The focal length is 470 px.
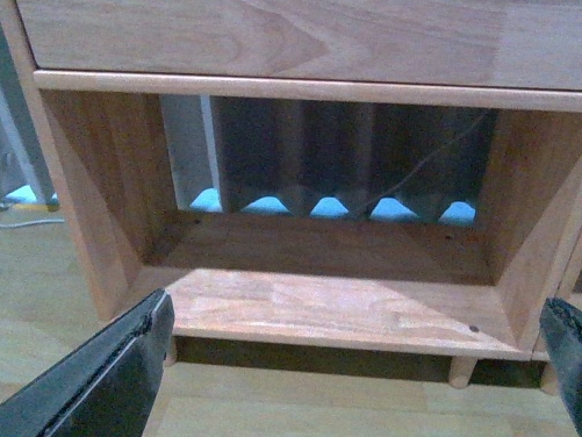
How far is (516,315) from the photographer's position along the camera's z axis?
1.953ft

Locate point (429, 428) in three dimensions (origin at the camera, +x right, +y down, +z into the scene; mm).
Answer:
(193, 293, 639)

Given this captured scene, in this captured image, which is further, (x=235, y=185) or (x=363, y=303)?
(x=235, y=185)

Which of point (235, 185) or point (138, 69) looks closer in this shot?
point (138, 69)

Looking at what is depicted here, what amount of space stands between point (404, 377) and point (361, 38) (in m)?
0.53

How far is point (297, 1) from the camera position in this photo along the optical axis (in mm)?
392

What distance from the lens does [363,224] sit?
86.3 cm

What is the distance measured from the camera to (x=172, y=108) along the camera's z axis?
2.754ft

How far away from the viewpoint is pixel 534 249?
55.3cm

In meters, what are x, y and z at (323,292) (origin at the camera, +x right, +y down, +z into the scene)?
(0.049, 0.111, 0.697)

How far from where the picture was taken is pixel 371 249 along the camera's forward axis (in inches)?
31.29

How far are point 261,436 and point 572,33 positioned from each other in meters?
0.59

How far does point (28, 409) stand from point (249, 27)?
15.42 inches

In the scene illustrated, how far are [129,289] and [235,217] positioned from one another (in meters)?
0.25

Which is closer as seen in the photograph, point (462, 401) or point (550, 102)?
point (550, 102)

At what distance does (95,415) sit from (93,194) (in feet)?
1.82

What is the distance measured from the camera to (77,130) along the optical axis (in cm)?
53.2

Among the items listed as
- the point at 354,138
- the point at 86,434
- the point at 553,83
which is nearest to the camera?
the point at 86,434

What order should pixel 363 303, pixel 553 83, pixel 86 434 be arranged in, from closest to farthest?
pixel 86 434 → pixel 553 83 → pixel 363 303

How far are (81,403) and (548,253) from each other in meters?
0.55

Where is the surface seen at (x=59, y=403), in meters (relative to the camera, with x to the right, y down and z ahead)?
(-0.034, 0.027, 0.069)

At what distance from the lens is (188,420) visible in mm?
660

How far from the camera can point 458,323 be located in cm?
63.0
